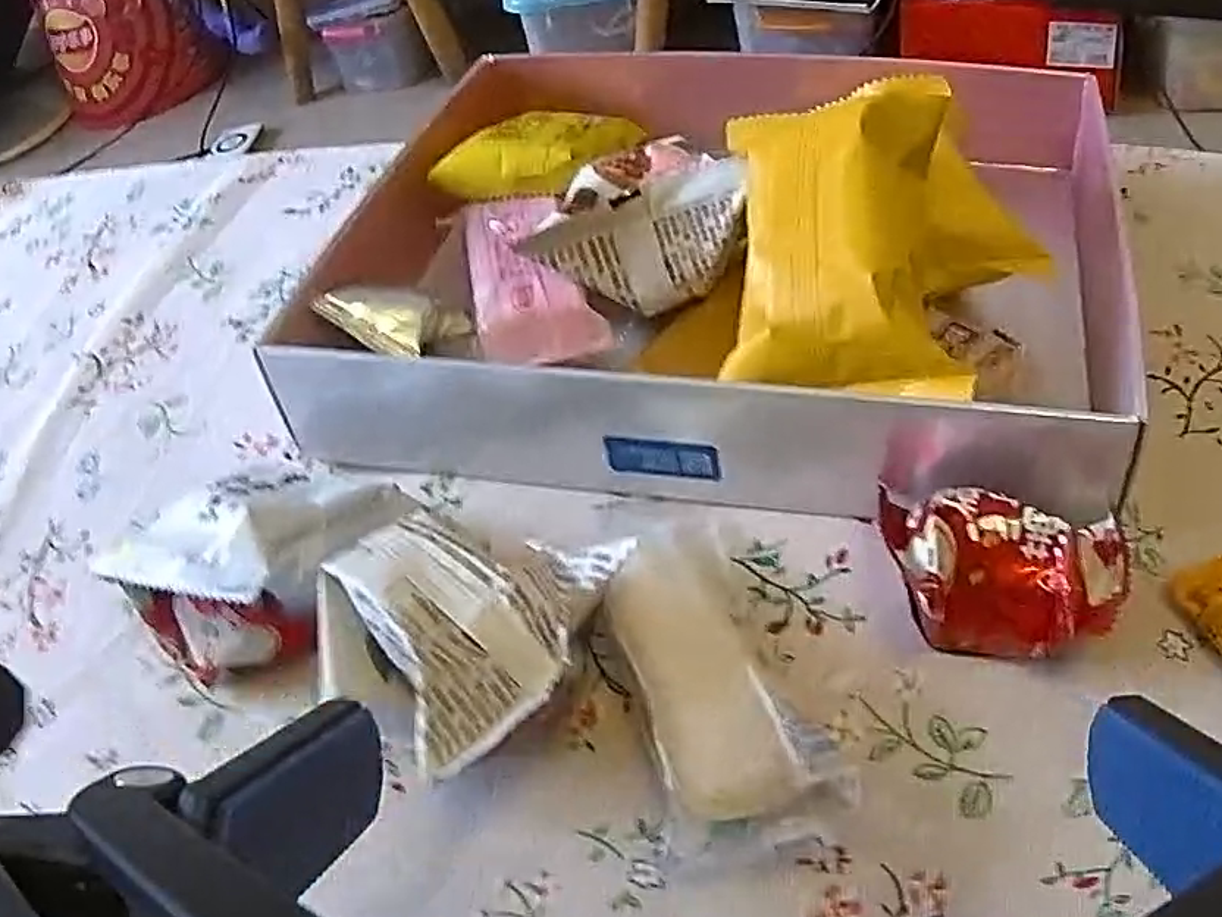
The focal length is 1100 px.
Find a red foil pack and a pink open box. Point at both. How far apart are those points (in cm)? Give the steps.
Red foil pack: at (1017, 570), depth ≈ 25.6 cm
Pink open box: at (699, 447), depth ≈ 29.3 cm
Offset across the image ≈ 8.3 cm
Depth offset = 29.3 - 25.6 = 3.7 cm
Straight-line distance = √(offset across the image² + depth offset²) = √(8.3² + 3.7²) = 9.1 cm
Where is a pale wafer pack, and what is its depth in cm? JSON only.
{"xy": [727, 706], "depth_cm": 23.5}
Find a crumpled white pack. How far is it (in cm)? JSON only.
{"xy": [464, 631], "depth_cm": 22.9}
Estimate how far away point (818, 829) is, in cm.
23.9
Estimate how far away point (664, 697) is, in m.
0.238
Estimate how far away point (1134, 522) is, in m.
0.294
